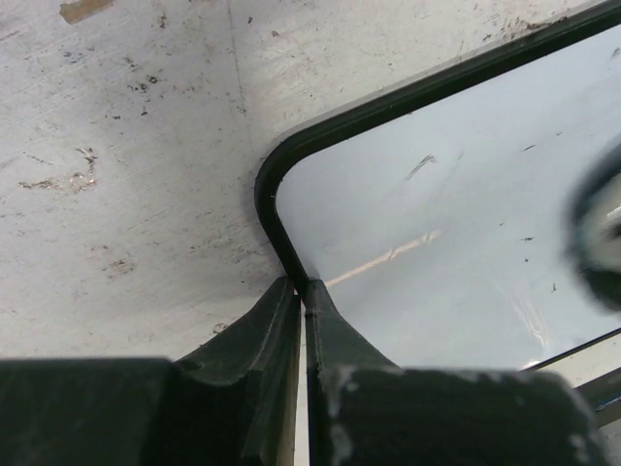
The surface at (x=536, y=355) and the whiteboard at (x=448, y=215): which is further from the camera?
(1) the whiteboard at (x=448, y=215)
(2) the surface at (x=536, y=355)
(2)
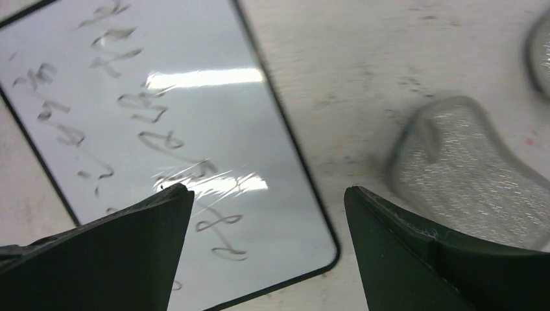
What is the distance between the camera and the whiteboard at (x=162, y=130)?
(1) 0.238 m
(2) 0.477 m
(1)
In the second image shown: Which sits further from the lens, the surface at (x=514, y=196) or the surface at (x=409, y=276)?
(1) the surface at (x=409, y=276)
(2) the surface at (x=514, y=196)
(2)
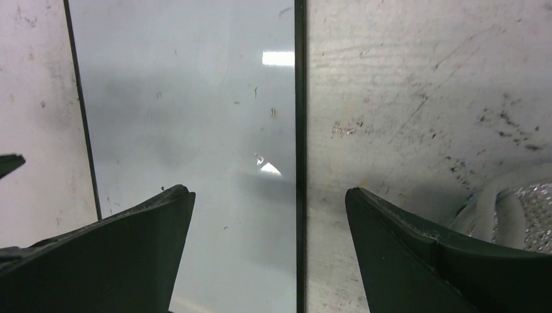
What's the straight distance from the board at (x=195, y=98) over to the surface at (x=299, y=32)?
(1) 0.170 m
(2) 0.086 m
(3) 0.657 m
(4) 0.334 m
(2)
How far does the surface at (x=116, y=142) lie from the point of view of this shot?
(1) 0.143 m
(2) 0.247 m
(2)
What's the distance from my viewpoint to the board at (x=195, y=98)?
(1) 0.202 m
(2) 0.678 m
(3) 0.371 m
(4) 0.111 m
(1)
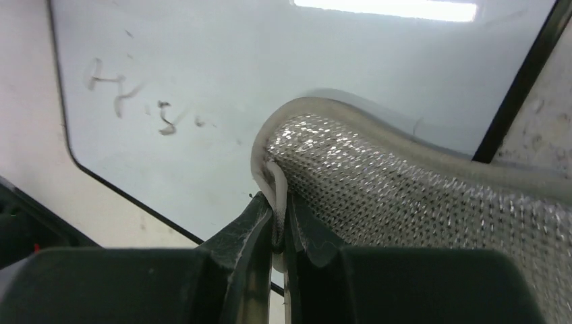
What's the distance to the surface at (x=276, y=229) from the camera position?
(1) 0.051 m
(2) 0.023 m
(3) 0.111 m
(3)
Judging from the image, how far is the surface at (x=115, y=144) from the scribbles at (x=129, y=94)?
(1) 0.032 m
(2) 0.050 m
(2)
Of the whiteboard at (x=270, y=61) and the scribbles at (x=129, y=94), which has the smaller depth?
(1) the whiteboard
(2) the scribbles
(1)
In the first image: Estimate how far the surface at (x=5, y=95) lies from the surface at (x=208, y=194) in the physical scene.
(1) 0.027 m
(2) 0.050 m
(2)
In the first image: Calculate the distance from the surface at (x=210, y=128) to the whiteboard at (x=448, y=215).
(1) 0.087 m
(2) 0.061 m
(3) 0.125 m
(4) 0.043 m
(1)
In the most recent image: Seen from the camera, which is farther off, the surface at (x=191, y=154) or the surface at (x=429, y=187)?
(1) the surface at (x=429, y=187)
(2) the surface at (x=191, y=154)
(2)
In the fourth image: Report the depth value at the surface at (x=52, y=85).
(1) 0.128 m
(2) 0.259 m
(2)
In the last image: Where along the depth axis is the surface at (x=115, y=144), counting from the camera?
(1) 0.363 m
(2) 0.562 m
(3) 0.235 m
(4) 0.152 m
(3)
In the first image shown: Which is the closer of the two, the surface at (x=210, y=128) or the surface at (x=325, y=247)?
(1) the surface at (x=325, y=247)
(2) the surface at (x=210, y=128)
(2)
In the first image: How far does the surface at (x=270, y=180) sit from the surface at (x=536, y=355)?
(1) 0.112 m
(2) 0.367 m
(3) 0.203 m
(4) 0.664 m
(3)
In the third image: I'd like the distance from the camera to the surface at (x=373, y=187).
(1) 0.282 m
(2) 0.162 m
(2)
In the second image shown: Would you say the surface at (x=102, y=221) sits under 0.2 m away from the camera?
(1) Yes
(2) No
(1)
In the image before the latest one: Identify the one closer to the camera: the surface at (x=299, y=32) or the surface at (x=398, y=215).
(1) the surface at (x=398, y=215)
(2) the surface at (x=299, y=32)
(1)
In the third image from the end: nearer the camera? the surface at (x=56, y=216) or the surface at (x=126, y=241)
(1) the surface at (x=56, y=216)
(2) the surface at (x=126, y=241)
(2)
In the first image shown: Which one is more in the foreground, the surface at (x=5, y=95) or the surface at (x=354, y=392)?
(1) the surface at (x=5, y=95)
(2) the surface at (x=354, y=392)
(2)
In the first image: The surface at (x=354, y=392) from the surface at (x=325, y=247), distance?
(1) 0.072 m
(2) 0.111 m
(2)
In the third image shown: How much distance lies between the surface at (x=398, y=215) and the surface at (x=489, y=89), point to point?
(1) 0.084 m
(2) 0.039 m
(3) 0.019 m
(1)
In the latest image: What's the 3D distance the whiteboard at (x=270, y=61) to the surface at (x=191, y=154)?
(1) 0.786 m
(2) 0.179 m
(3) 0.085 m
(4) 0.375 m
(3)
